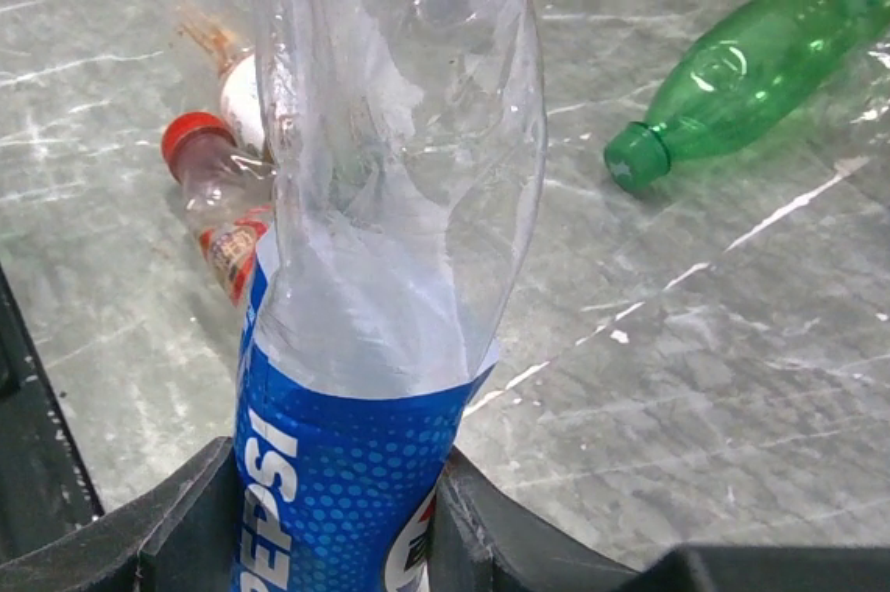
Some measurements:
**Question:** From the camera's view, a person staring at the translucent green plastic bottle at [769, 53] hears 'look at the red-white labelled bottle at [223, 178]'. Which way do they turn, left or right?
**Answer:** left

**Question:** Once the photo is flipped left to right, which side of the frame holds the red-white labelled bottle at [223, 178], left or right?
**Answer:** right

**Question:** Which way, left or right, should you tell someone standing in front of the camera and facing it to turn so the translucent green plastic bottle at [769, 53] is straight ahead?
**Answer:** left

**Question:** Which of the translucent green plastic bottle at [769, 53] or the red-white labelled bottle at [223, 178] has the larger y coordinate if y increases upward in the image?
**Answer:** the translucent green plastic bottle

